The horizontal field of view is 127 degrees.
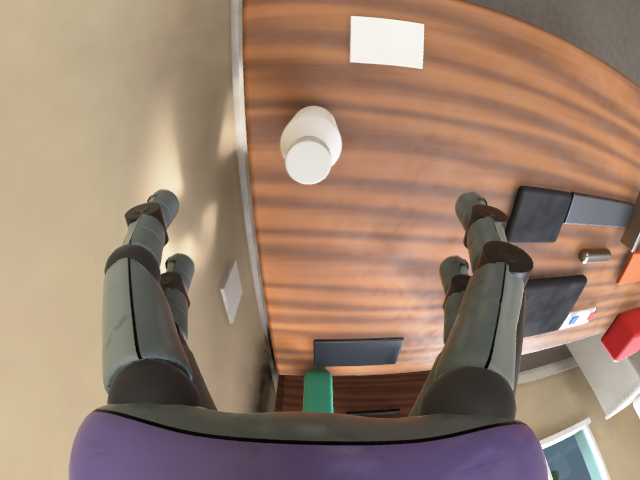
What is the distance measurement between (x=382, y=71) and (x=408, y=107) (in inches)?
2.19

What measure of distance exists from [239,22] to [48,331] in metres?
1.00

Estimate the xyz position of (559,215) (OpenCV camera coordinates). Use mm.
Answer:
(410, -42, 372)

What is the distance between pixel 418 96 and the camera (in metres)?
0.31

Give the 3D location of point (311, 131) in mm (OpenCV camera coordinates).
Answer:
(-7, -84, 212)

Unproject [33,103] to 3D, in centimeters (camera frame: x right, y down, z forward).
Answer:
(-30.0, -14.3, 16.8)

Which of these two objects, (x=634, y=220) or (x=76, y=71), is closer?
(x=76, y=71)

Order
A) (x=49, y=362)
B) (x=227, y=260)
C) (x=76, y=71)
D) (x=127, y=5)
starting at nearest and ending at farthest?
(x=49, y=362) → (x=76, y=71) → (x=127, y=5) → (x=227, y=260)

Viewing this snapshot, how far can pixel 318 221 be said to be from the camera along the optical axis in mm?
404

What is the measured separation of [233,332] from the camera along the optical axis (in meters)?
0.95

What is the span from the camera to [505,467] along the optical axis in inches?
0.92

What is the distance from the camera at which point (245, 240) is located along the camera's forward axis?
1145mm

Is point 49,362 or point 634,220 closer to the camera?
point 49,362

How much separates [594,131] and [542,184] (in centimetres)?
15.6

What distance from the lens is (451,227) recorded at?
16.04 inches

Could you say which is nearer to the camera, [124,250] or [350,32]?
[124,250]

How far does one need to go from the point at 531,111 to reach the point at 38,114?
0.62m

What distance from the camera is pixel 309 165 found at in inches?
7.51

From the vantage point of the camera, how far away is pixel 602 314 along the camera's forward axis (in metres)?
0.55

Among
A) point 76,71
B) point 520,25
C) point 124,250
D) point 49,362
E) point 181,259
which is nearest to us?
point 124,250

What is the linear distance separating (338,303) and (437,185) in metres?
0.25

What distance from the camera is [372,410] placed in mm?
998

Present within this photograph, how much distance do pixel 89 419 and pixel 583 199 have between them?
0.61 m
